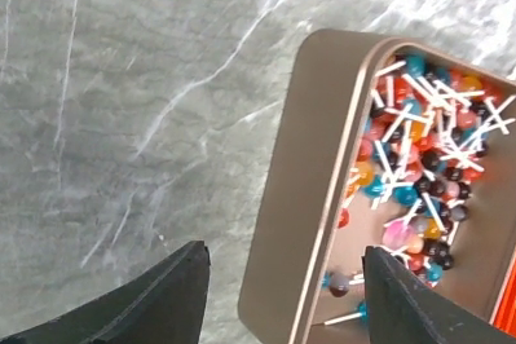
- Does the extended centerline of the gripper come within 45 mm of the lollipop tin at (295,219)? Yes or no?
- no
